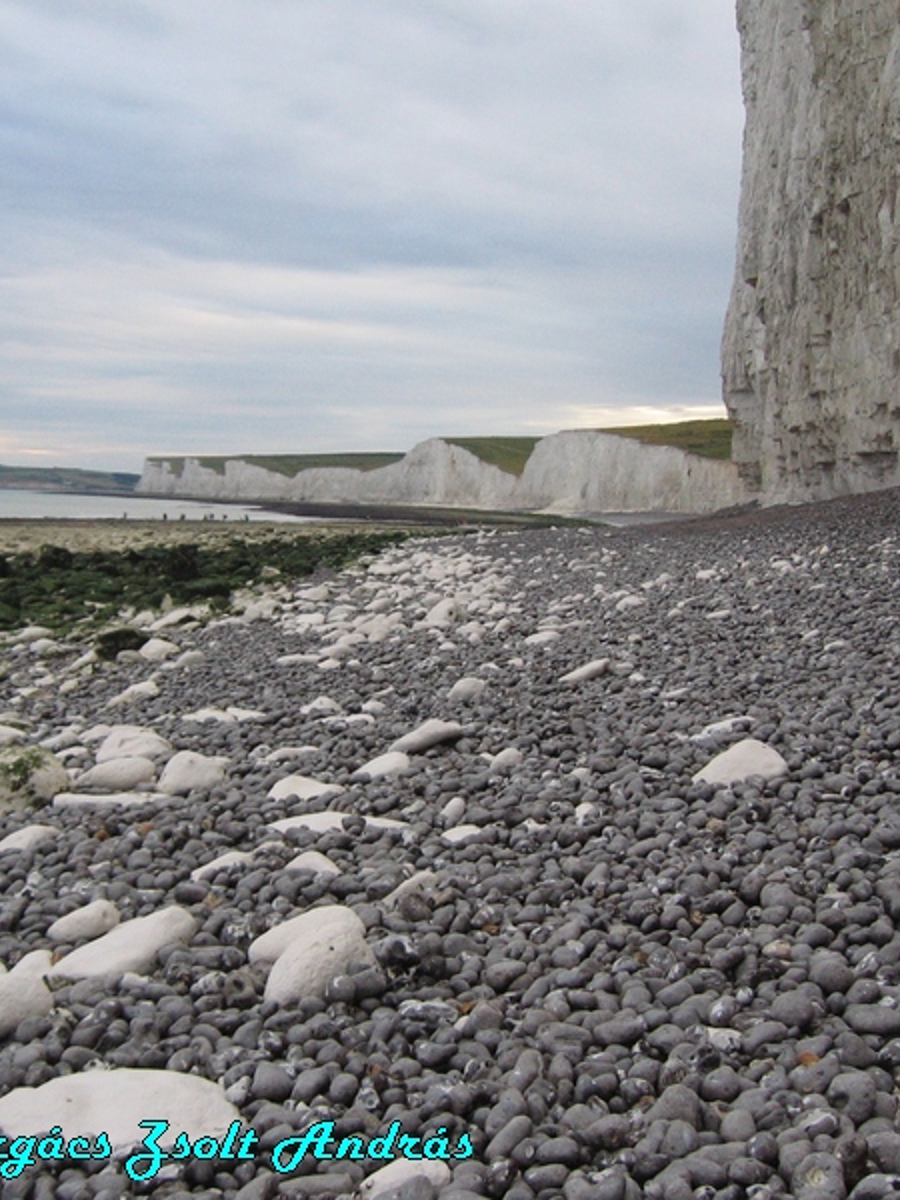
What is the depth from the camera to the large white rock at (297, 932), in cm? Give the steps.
Opposite edges: (248, 953), (359, 917)
True size across the line of sight ≈ 36.3 cm
Size in pixels = sqrt((359 - 248)^2 + (953 - 917)^2) = 117 px
Focal length ≈ 960 px
Distance = focal length * true size / size in pixels = 960 * 36.3 / 117 = 297.8 cm
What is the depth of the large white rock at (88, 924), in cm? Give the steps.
Opposite edges: (50, 939), (115, 905)
True size across the line of sight ≈ 25.2 cm
Size in pixels = sqrt((115 - 50)^2 + (939 - 905)^2) = 73 px
Distance = focal length * true size / size in pixels = 960 * 25.2 / 73 = 331.4 cm
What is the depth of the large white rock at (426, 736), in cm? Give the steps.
Opposite edges: (389, 748), (460, 724)
True size across the line of sight ≈ 39.6 cm
Size in pixels = sqrt((460 - 389)^2 + (748 - 724)^2) = 75 px
Distance = focal length * true size / size in pixels = 960 * 39.6 / 75 = 506.9 cm
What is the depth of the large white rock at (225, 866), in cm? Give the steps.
Opposite edges: (190, 880), (251, 852)
True size across the line of sight ≈ 25.9 cm
Size in pixels = sqrt((251 - 190)^2 + (880 - 852)^2) = 67 px
Distance = focal length * true size / size in pixels = 960 * 25.9 / 67 = 371.1 cm
